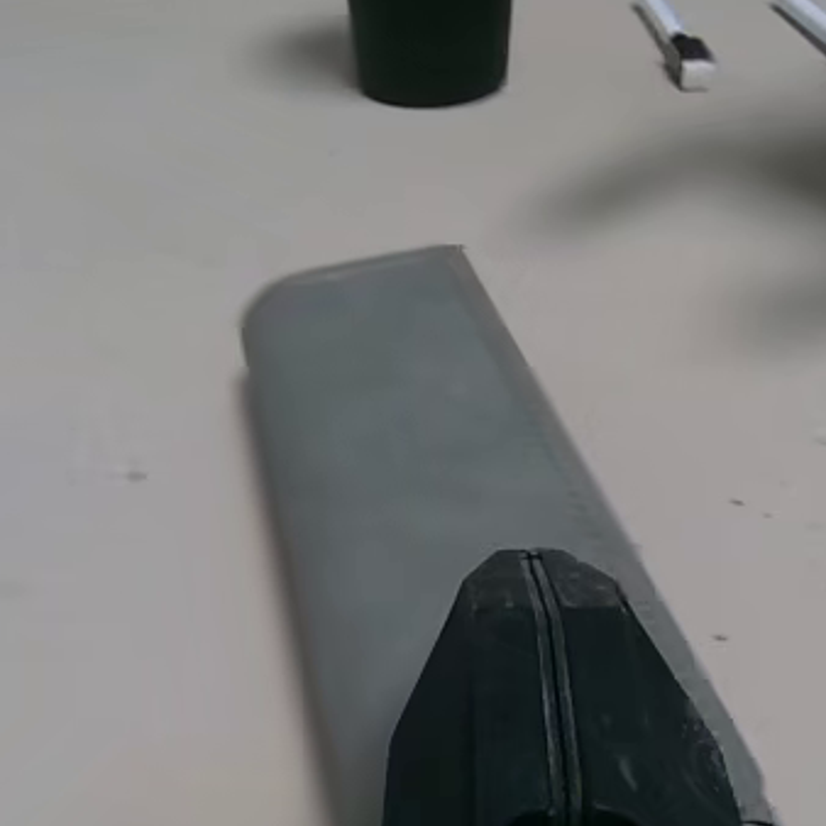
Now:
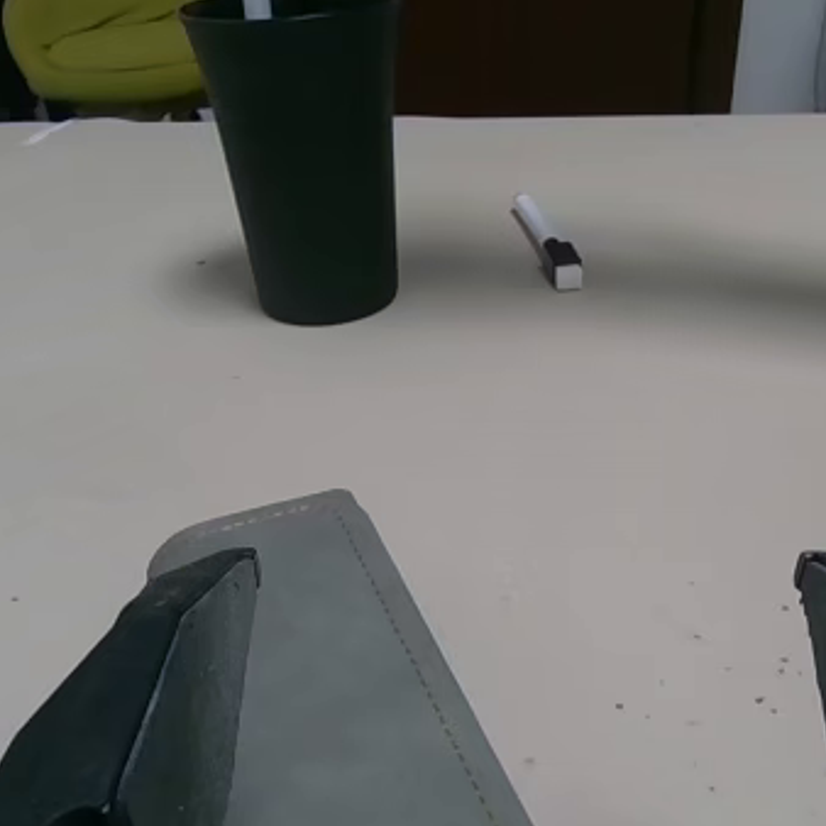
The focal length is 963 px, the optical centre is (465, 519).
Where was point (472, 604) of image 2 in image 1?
[580, 391]
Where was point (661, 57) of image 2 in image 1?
out of view
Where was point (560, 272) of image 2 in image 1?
[688, 68]
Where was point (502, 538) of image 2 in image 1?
[614, 329]
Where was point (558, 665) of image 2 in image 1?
[671, 457]
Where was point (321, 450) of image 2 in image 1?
[422, 230]
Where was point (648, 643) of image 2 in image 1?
[769, 444]
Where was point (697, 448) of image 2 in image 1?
out of view
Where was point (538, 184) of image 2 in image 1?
out of view
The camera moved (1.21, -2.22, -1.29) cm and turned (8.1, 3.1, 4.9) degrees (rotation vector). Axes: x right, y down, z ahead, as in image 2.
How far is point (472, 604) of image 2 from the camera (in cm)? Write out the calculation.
Same point in image 1: (580, 391)
Lens distortion: small
Without the rotation = (580, 391) rotated by (-8.1, -3.1, -4.9) degrees = (521, 521)
Shift in y = 521 - 604 = -83 px
Pixels from centre = 521 - 519 = 2 px
Depth = (focal length · move down - pixels from centre · move ahead) / shift = (963 · (-2.22) - 2 · (-1.29)) / (-83) = (-2137.86 - (-2.58)) / (-83) = -2135.28 / (-83) = 25.7 cm
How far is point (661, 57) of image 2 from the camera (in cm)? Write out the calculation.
Same point in image 1: out of view, so can't triangulate
Estimated depth ≈ 176.0 cm
